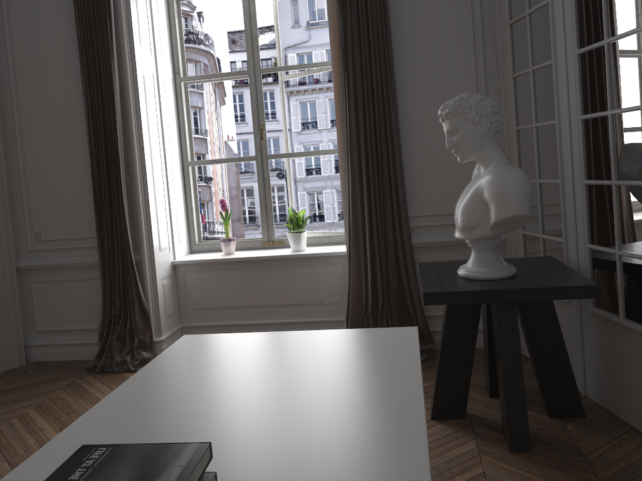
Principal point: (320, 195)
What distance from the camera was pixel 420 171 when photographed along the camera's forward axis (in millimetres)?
3918

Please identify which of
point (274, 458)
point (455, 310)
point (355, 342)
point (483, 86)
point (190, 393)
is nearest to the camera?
point (274, 458)

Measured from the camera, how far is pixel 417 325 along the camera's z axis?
12.6ft

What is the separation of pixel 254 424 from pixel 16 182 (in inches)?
151

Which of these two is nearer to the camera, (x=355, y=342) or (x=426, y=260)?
(x=355, y=342)

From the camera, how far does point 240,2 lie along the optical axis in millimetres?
7565

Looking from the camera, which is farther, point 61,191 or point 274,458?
point 61,191

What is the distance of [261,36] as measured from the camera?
7578mm

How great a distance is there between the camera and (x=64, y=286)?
4.37 meters

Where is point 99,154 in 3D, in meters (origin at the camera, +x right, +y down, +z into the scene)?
(-1.67, -0.31, 4.19)

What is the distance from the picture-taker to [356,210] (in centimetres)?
389

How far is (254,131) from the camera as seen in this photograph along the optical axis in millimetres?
4747

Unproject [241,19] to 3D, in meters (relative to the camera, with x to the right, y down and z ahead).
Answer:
(-1.08, -2.41, 7.58)

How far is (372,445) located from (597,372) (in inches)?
86.6

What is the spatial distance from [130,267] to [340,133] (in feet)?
6.12

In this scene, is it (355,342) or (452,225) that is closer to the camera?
(355,342)

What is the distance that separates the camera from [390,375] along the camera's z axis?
62.0 inches

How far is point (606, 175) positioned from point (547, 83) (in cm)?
71

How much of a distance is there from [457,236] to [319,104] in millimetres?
5065

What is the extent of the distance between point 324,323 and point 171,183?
1.71 metres

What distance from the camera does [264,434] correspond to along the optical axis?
1.28 metres

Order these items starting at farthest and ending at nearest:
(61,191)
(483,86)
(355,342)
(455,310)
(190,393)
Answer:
(61,191) > (483,86) > (455,310) > (355,342) > (190,393)

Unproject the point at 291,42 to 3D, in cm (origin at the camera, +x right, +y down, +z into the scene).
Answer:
(-40, -208, 755)
